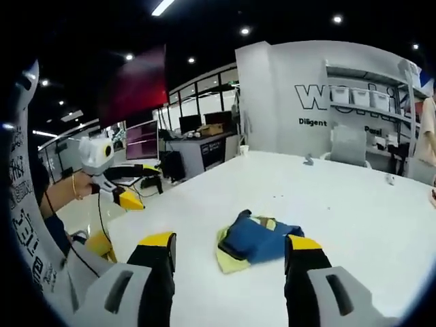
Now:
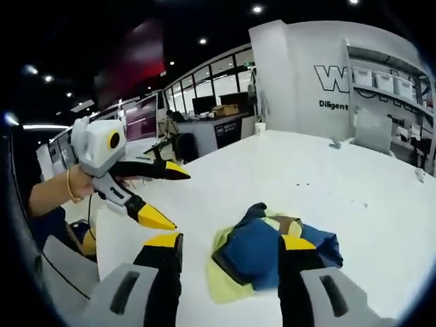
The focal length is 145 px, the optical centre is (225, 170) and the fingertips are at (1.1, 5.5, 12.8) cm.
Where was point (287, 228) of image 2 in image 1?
[266, 223]
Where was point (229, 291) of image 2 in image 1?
[232, 266]
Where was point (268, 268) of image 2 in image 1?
[256, 245]
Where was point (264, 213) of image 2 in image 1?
[250, 215]
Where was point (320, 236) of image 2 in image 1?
[288, 227]
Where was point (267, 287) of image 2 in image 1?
[257, 260]
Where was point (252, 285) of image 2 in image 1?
[247, 260]
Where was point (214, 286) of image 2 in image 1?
[222, 263]
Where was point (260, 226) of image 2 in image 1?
[248, 221]
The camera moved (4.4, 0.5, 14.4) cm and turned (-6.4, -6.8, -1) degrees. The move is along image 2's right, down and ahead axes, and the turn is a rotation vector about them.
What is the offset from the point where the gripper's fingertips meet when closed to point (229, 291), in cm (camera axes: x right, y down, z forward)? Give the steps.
Same point in image 1: (232, 266)
Lens distortion: too large to triangulate
Depth by eye ≈ 16.9 cm
Right of the camera ≈ 0.5 cm
Down from the camera ≈ 19.2 cm
Offset = (right, down, depth) − fingertips = (0.5, 19.2, 16.9) − (1.1, 5.5, 12.8) = (-0.6, 13.7, 4.1) cm
Between the fingers? no
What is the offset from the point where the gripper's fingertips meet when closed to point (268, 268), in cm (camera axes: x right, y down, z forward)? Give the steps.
Same point in image 1: (256, 245)
Lens distortion: too large to triangulate
Depth by eye ≈ 16.8 cm
Right of the camera ≈ 6.1 cm
Down from the camera ≈ 14.0 cm
Offset = (right, down, depth) − fingertips = (6.1, 14.0, 16.8) − (1.1, 5.5, 12.8) = (5.0, 8.5, 4.0) cm
Between the fingers? no
